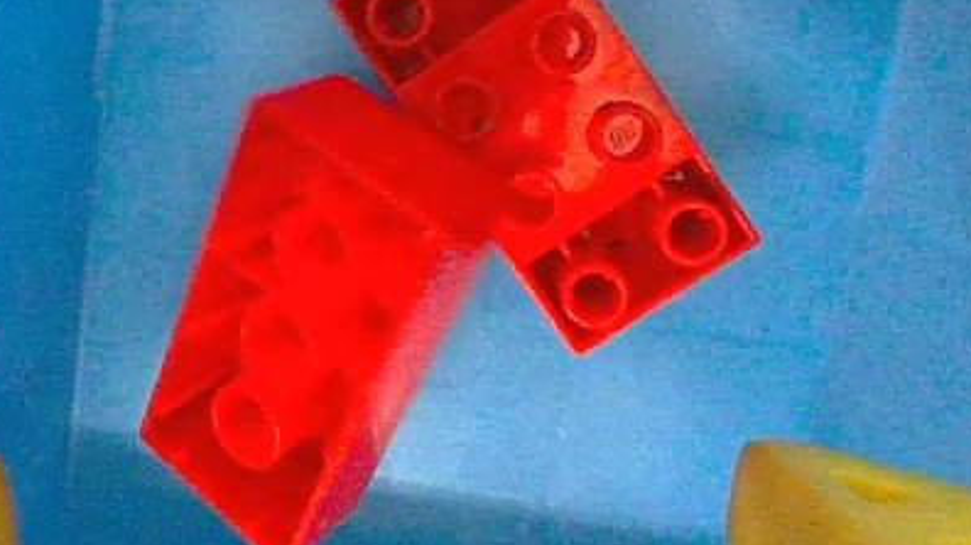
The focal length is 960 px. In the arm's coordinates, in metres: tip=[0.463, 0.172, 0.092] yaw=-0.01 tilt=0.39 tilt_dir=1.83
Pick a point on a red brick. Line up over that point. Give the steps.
Red brick: pixel (555, 121)
Spot straight below the gripper: (413, 318)
Offset right in the picture ≈ 0.022 m
Offset up in the picture ≈ 0.034 m
Picture right, in the arm's axes = (cos(yaw), sin(yaw)) = (cos(-0.01), sin(-0.01)) = (1.000, -0.010)
Picture up, in the arm's axes = (-sin(yaw), cos(yaw)) = (0.010, 1.000)
Move = offset right * picture right + offset up * picture up = 0.022 * (1.000, -0.010) + 0.034 * (0.010, 1.000) = (0.022, 0.034) m
Goal = tip + move = (0.463, 0.172) + (0.022, 0.034) = (0.485, 0.206) m
Length of the move = sqrt(0.022^2 + 0.034^2) = 0.040 m
Lined up before moving (within 0.02 m)? 0.040 >= 0.02, so no
